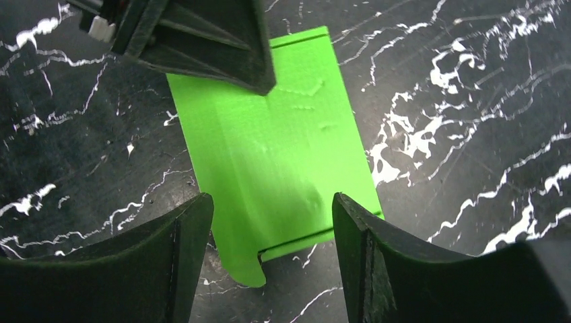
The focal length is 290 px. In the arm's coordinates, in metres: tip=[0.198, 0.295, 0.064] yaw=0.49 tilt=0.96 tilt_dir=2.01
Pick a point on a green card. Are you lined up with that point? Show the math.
Green card: at (276, 149)
Spot straight below the gripper: (268, 197)
Offset right in the picture: about 0.004 m
Offset up in the picture: about 0.029 m
Picture right, in the arm's axes = (cos(yaw), sin(yaw)) = (cos(0.49), sin(0.49)) = (0.882, 0.471)
Picture up, in the arm's axes = (-sin(yaw), cos(yaw)) = (-0.471, 0.882)
Move = offset right * picture right + offset up * picture up = 0.004 * (0.882, 0.471) + 0.029 * (-0.471, 0.882) = (-0.010, 0.027) m
New position = tip + move = (0.198, 0.295) + (-0.010, 0.027) = (0.188, 0.322) m
Distance to move = sqrt((-0.010)^2 + 0.027^2) = 0.029 m
Lined up (within 0.02 m)? 0.029 >= 0.02, so no
